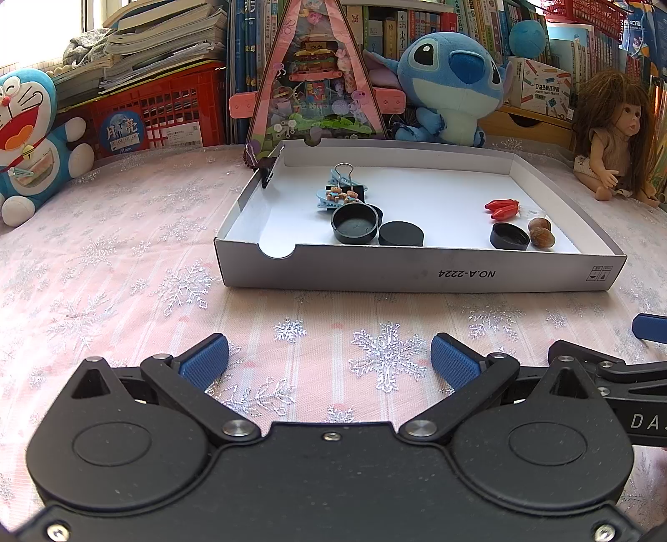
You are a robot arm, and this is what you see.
(1) Compute the norm of the vector from the pink triangular toy house near (316, 75) to the shallow white cardboard tray near (417, 273).
(A) 11.2 in
(B) 5.4 in
(C) 23.4 in
Solution: A
(2) I need to know which is nearer the camera, the pink triangular toy house near (316, 75) or the shallow white cardboard tray near (417, 273).
(A) the pink triangular toy house
(B) the shallow white cardboard tray
Solution: B
(3) closest to cam between the red crate near (154, 109) and the blue Stitch plush near (450, 84)?
(A) the red crate
(B) the blue Stitch plush
Solution: B
(4) How far does the camera sit from the spot at pixel (419, 16)?
(A) 3.5 in
(B) 29.7 in
(C) 14.6 in
(D) 7.1 in
Solution: C
(5) Estimate depth: the spot at pixel (470, 237).
(A) 67.6 in
(B) 18.0 in
(C) 9.3 in
(D) 34.9 in
Solution: C
